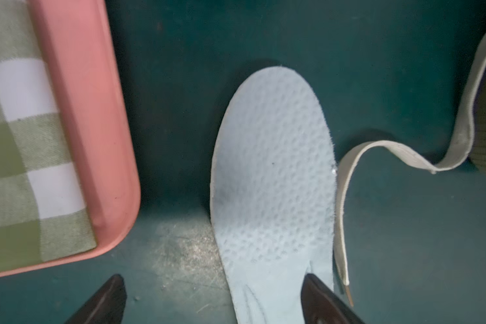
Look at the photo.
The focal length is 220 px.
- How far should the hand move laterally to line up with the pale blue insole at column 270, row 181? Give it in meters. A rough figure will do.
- Right by 0.04 meters.
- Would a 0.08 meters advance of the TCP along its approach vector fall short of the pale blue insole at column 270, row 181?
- No.
